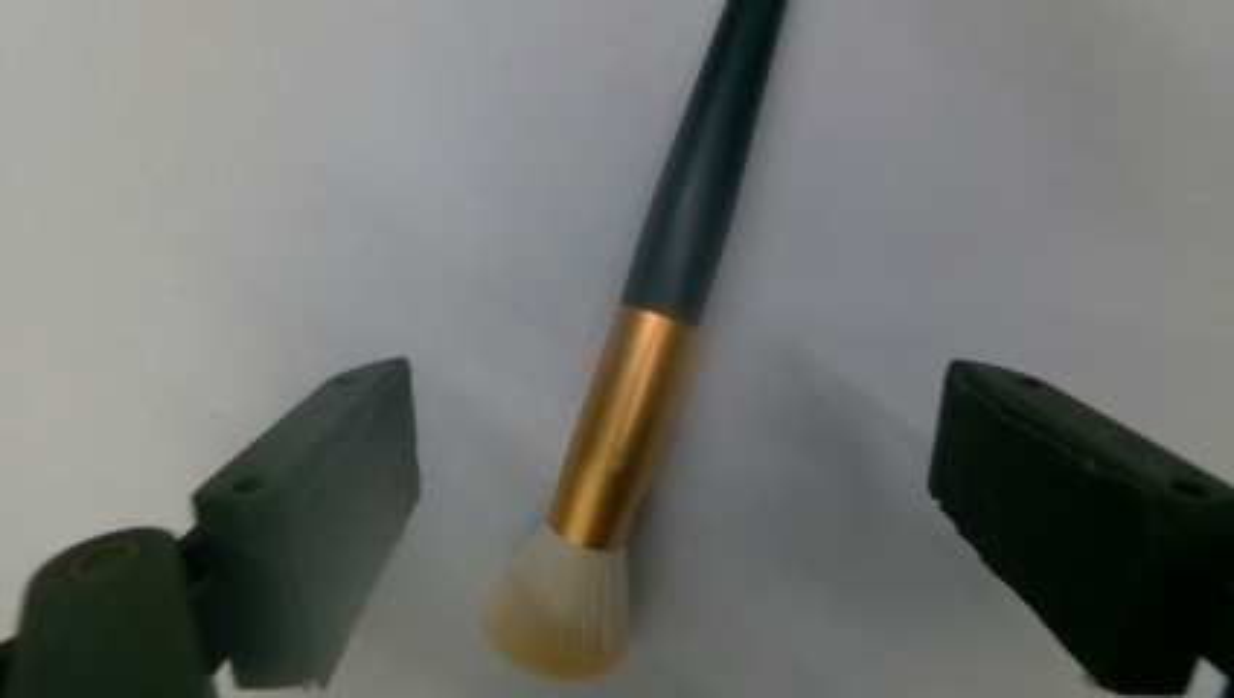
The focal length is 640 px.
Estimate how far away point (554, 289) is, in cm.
14.0
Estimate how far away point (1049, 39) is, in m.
0.128
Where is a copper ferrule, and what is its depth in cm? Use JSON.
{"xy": [624, 426], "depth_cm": 12.3}
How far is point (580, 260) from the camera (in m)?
0.139
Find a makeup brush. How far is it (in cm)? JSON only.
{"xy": [560, 600], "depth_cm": 11.7}
